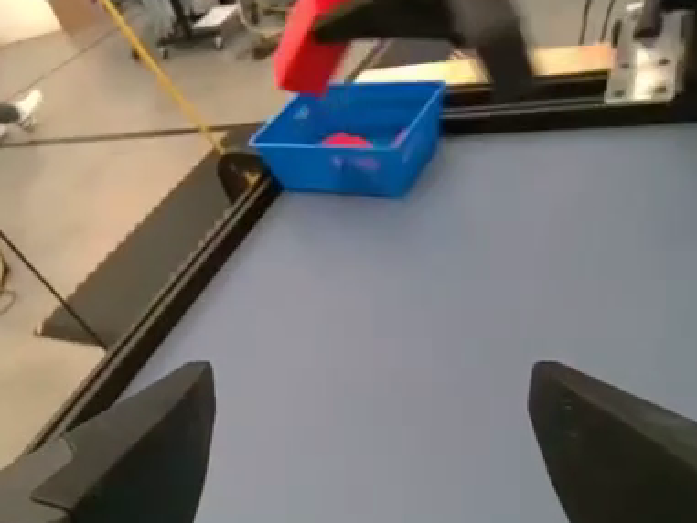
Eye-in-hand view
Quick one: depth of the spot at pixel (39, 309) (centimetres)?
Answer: 217.2 centimetres
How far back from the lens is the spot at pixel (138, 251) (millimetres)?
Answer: 2298 millimetres
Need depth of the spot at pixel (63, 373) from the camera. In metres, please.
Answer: 1.830 metres
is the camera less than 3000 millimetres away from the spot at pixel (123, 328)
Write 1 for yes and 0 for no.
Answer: 1
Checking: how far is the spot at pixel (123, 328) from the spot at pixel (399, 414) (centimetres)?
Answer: 178.2 centimetres
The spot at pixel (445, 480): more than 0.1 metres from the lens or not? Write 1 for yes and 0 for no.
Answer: 1
